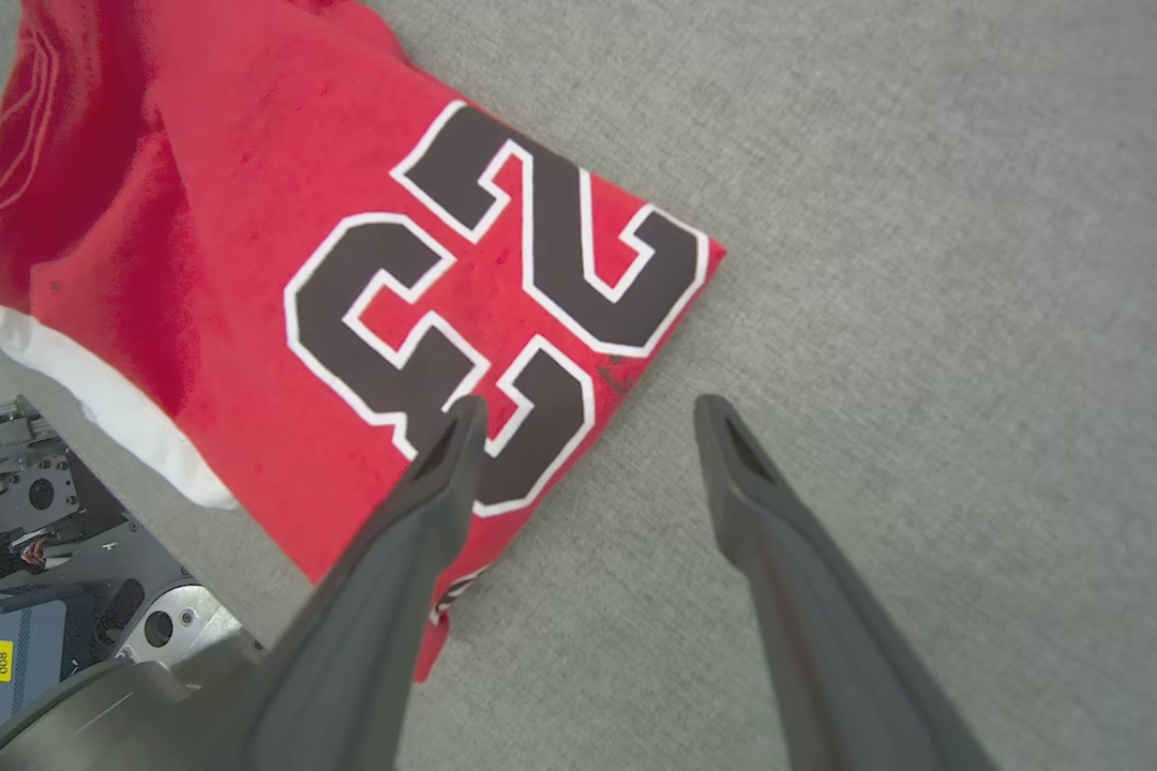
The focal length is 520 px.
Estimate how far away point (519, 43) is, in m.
0.168
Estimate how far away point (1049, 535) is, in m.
0.144
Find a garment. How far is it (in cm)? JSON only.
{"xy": [280, 253], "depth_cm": 14.1}
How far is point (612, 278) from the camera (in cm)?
13.2
